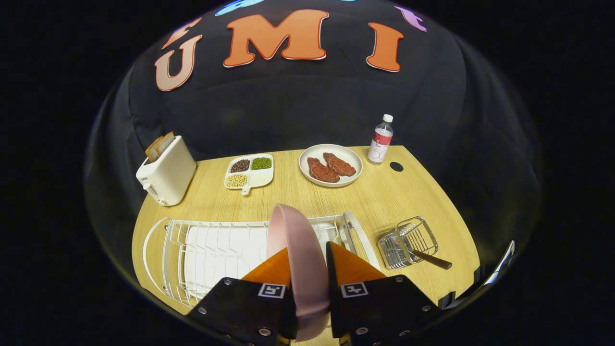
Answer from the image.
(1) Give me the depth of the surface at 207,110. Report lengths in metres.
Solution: The photo places the surface at 207,110 at a depth of 0.457 m.
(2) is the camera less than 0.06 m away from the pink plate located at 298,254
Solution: no
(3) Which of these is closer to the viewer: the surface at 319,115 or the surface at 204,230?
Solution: Between the surface at 319,115 and the surface at 204,230, the one closer to the camera is the surface at 204,230.
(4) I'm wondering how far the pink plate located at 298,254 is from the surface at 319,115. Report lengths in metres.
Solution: The Euclidean distance from the surface at 319,115 to the pink plate located at 298,254 measures 0.569 m.
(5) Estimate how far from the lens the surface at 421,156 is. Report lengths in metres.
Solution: The surface at 421,156 sits 0.751 m from the camera.
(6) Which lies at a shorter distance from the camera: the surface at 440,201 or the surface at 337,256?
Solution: In the depth comparison of the surface at 440,201 and the surface at 337,256, the closer one is the surface at 337,256.
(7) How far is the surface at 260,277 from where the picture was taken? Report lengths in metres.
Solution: Measured from the camera, the surface at 260,277 is 0.077 m away.
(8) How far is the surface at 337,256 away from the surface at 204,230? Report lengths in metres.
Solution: The surface at 337,256 and the surface at 204,230 sit about 0.342 m from each other.
